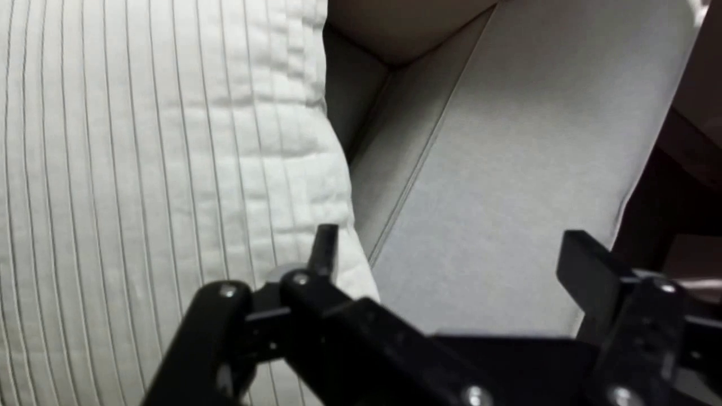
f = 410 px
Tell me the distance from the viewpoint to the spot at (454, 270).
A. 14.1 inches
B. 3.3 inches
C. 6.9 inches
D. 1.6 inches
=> A.
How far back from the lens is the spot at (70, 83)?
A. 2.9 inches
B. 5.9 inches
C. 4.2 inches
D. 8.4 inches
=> D.
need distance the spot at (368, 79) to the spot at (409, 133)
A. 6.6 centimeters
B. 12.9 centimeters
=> B.
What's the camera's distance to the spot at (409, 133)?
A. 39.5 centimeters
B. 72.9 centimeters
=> A.
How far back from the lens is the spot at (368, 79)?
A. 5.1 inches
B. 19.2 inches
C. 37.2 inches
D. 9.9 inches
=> B.
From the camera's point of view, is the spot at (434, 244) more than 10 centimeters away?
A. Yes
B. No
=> A.
